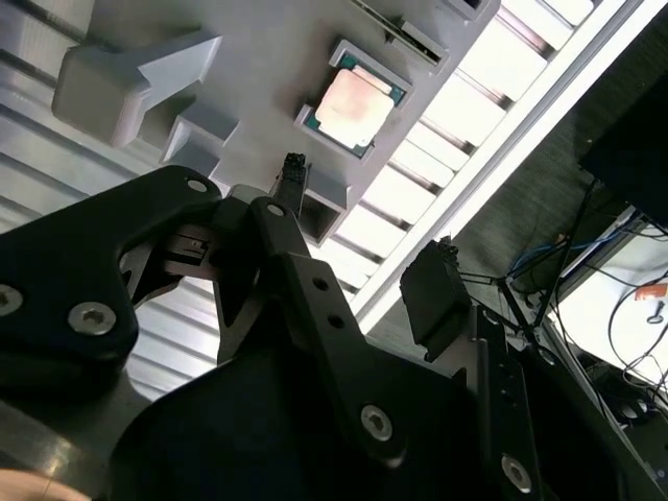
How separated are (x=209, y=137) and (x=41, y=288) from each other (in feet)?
0.716

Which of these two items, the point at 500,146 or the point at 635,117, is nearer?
the point at 500,146

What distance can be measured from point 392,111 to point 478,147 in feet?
0.241

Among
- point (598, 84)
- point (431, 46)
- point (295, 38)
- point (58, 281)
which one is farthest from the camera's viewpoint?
point (598, 84)

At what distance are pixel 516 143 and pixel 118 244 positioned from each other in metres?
0.301

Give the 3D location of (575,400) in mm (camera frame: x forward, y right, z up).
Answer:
(98, 58, -36)

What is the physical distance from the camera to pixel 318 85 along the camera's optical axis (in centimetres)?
28.1

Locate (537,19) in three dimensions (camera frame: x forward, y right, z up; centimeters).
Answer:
(26.3, 13.1, 14.7)

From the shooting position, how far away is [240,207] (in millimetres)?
113

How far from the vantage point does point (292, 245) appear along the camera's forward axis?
0.331 ft

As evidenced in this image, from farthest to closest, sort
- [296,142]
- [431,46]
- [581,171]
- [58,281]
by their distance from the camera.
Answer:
[581,171]
[296,142]
[431,46]
[58,281]

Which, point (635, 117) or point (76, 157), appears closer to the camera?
point (76, 157)

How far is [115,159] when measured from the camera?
320 mm

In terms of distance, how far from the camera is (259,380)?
0.068 m

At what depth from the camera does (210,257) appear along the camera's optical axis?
10.3cm

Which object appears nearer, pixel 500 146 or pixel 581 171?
pixel 500 146

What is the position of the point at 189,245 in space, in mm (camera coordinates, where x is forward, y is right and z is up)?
(100, -34, 1)

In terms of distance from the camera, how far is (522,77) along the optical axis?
11.08 inches

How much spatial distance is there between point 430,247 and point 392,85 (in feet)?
0.526

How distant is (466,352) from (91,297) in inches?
3.28

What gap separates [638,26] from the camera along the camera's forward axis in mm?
264

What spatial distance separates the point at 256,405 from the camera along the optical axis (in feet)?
0.212

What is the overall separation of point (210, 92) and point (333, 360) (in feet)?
0.865
